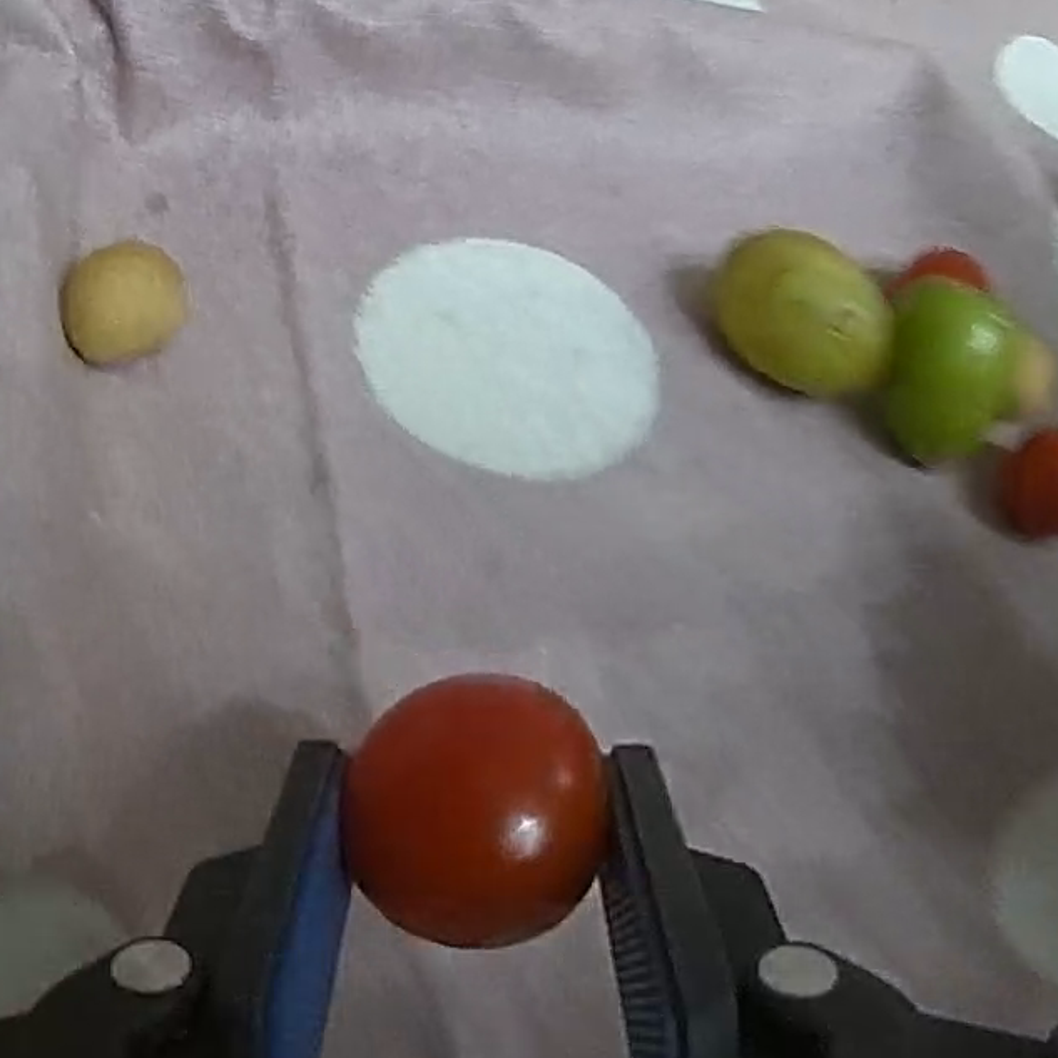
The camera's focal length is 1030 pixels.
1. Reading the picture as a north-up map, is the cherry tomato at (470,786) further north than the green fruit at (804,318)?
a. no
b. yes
a
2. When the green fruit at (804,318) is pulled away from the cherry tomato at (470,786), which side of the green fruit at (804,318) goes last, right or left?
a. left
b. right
a
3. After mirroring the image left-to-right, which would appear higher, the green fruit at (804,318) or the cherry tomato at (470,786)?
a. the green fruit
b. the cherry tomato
a
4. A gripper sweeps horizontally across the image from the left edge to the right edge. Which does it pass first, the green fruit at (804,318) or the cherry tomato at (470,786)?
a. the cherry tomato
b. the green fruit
a
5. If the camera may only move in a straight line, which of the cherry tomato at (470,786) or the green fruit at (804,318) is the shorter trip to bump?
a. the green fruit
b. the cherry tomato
b
